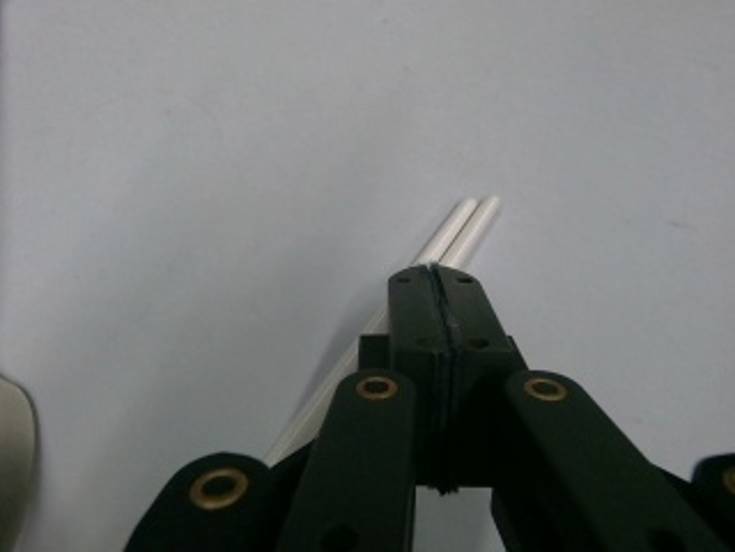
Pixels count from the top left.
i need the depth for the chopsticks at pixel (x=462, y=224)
~13 centimeters
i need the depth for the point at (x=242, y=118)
~14 centimeters
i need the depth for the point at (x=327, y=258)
~12 centimeters
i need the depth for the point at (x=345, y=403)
~7 centimeters
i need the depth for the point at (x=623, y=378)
~11 centimeters
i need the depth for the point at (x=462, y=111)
~15 centimeters
